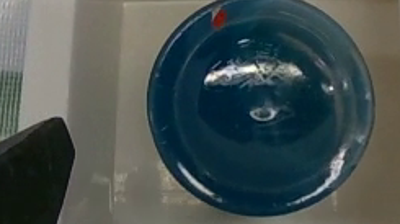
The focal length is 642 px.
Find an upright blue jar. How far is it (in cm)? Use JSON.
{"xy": [260, 98], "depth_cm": 17.9}
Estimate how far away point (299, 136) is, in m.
0.177
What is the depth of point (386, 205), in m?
0.242
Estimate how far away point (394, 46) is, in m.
0.256
